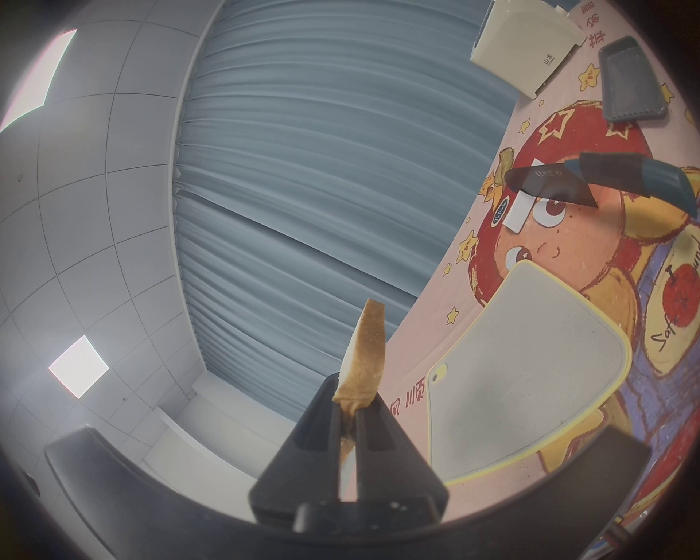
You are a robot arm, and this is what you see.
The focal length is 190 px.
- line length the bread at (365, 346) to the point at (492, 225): 371 mm
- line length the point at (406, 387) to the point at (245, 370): 2587 mm
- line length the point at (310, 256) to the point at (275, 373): 1621 mm
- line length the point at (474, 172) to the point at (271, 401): 3464 mm
